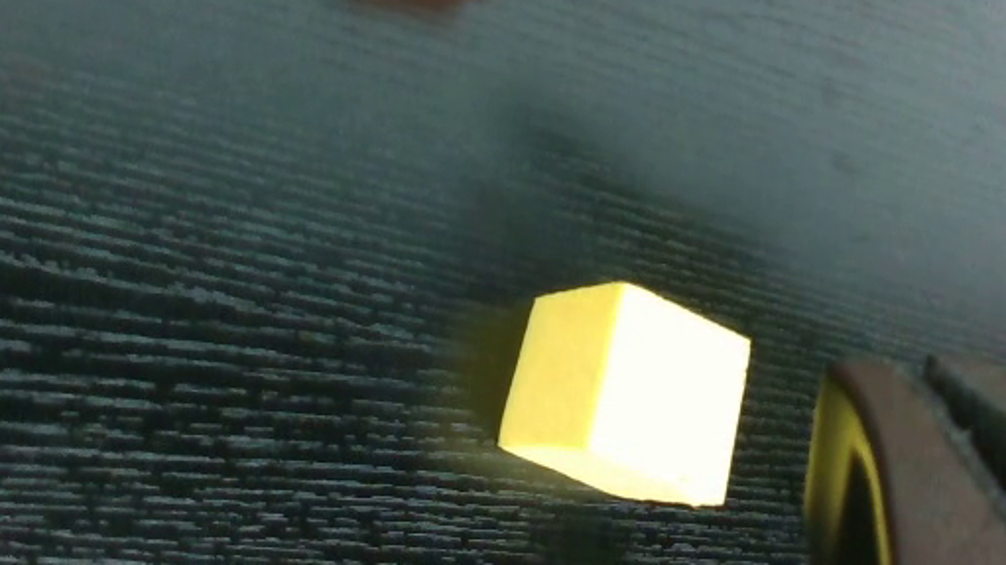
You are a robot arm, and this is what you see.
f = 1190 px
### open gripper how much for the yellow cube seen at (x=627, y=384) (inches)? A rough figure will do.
2 in.

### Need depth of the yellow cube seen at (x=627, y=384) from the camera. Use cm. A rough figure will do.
25 cm.

